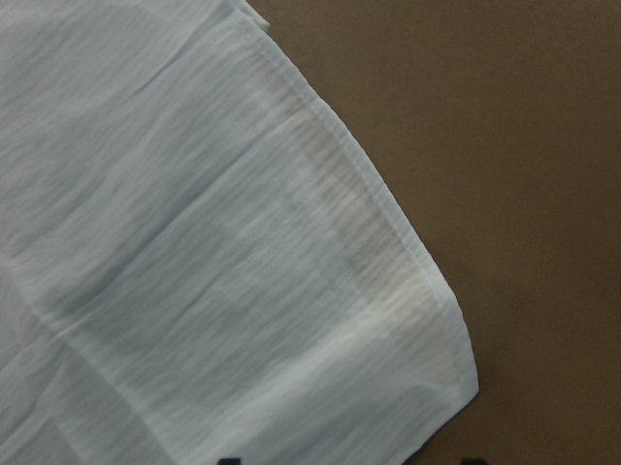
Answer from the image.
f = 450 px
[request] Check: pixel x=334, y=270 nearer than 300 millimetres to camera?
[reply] yes
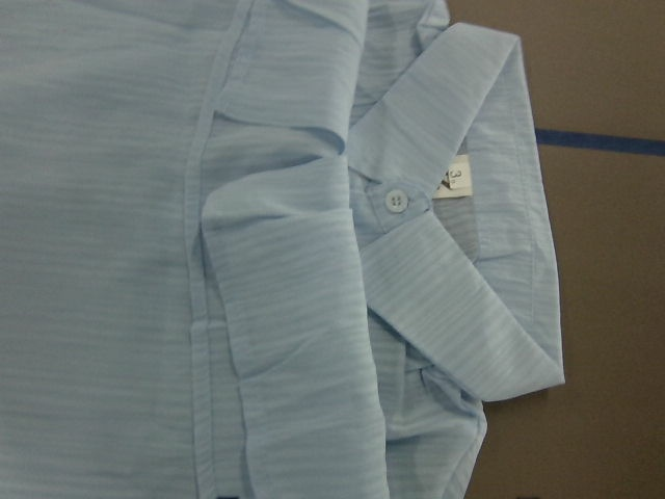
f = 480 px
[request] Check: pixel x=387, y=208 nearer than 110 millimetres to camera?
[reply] no
